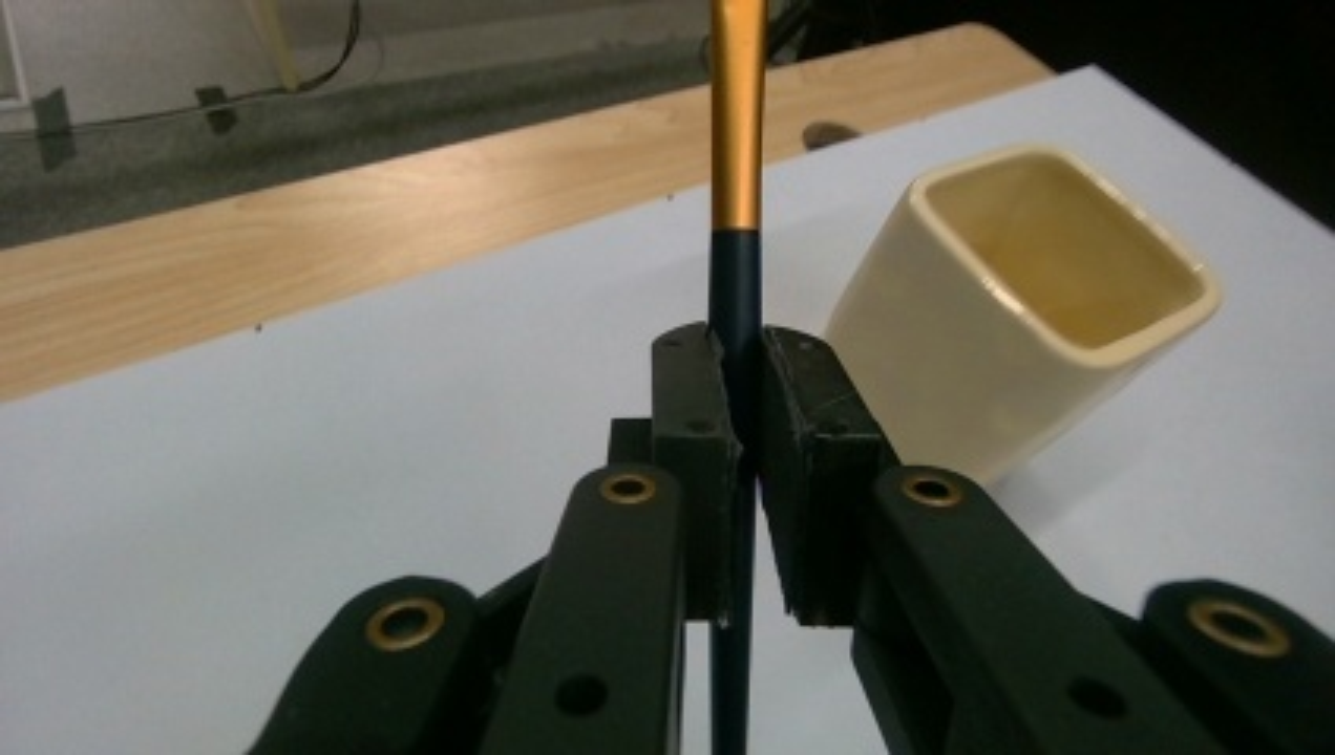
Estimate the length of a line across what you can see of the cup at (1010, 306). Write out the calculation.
Actual size ≈ 8.5 cm
Edge pixels: (913, 182), (1090, 407)
Size in the image = √((1090 - 913)² + (407 - 182)²) = 286 px
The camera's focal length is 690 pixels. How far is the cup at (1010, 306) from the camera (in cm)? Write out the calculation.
Distance from the camera = focal length × actual size / size in the image = 690 × 8.5 / 286 = 20.5 cm
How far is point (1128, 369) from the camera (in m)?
0.196
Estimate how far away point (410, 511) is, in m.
0.244
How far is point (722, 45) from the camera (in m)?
0.091
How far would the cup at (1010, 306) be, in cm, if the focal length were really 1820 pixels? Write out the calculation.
Distance from the camera = focal length × actual size / size in the image = 1820 × 8.5 / 286 = 54.1 cm
